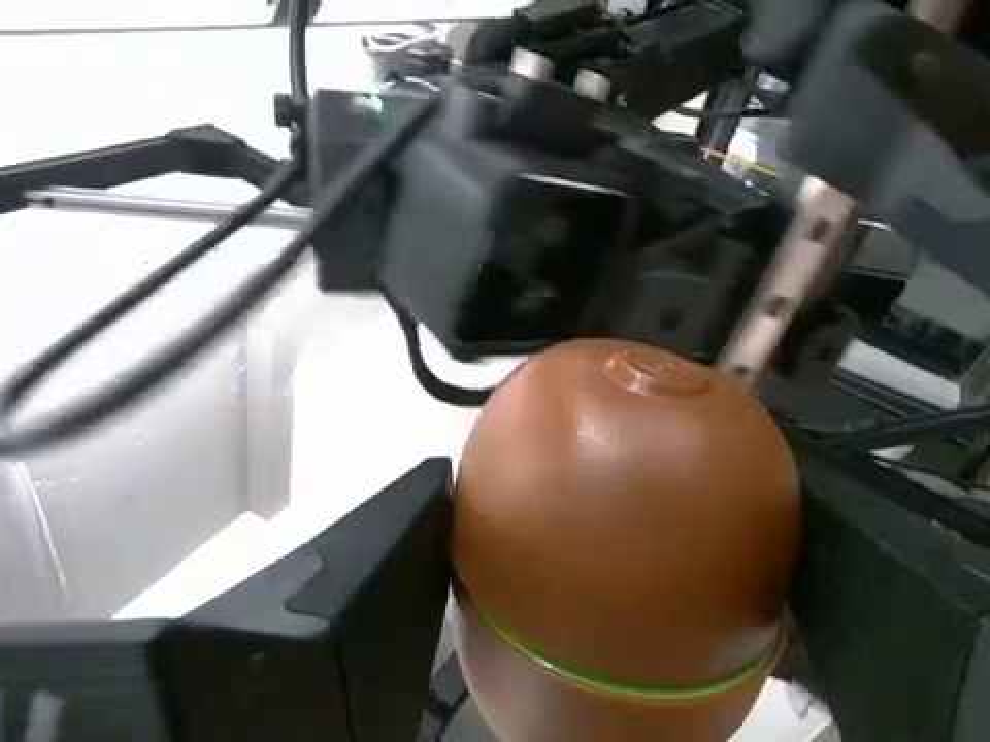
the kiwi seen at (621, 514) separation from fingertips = 0.03 meters
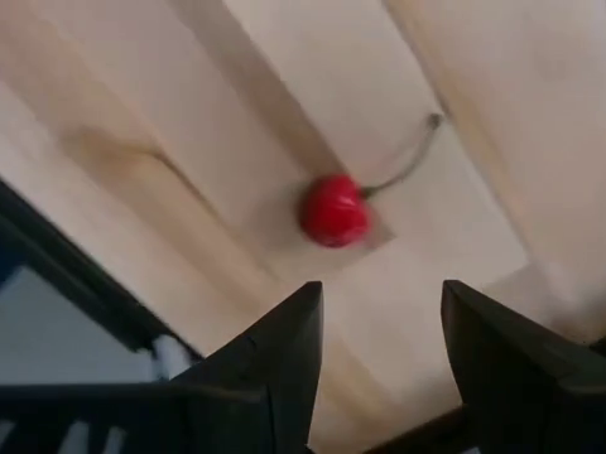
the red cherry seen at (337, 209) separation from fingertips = 0.03 meters
